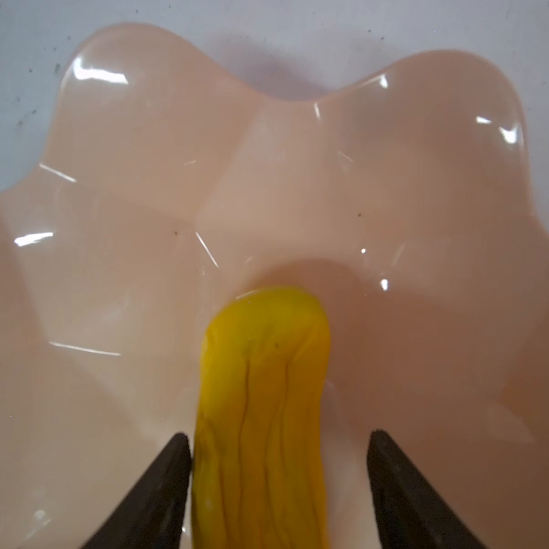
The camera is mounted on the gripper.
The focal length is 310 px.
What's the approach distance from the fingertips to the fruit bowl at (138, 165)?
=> 0.044 m
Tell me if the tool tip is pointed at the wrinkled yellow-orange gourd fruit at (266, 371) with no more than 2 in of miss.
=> Yes
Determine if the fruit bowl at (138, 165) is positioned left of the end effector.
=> Yes
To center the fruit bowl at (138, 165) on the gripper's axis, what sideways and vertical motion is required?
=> 0.043 m left, 0.071 m up
